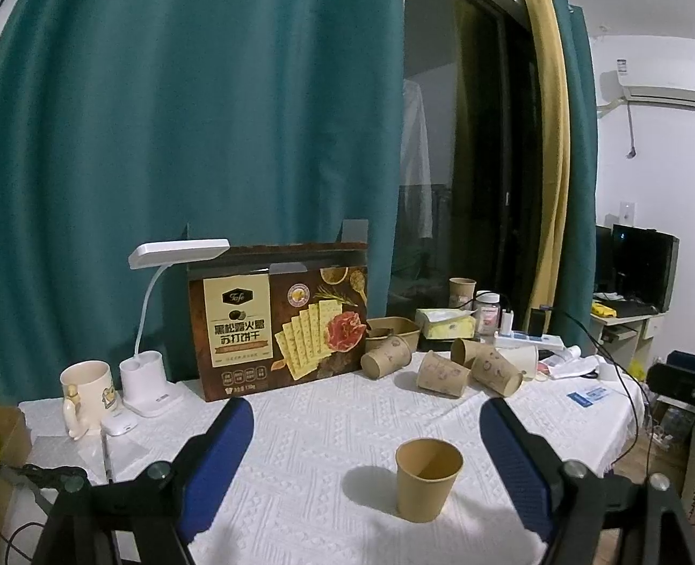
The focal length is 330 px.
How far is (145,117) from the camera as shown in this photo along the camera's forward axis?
17.59 inches

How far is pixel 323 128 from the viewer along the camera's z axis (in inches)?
25.31

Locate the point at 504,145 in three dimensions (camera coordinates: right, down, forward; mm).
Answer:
(641, -587, 1188)

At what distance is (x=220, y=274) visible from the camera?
1.623 ft

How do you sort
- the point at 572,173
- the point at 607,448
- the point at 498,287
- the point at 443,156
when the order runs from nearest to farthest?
the point at 607,448
the point at 572,173
the point at 498,287
the point at 443,156

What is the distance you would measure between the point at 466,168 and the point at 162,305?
132.0 centimetres

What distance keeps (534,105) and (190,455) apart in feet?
4.990

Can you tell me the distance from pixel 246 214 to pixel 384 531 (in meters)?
0.563

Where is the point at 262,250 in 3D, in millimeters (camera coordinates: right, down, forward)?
(-137, -54, 524)

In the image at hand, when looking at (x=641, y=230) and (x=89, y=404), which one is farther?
(x=641, y=230)

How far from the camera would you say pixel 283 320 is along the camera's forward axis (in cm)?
56.0

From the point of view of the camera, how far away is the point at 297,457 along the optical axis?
0.393 metres

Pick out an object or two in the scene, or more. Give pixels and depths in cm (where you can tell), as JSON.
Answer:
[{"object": "white tablecloth", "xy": [315, 482], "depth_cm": 34.8}, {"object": "plain brown paper cup", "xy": [427, 478]}, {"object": "mug", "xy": [84, 396]}, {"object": "cracker box", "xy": [280, 334], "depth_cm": 56.2}, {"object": "white desk lamp", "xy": [143, 378], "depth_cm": 46.1}]

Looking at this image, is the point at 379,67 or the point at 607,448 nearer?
the point at 607,448

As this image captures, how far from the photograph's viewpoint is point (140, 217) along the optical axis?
1.615 ft

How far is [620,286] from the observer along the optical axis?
4.765 feet

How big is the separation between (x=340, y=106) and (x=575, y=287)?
106.6 cm

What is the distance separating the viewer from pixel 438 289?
4.961 feet
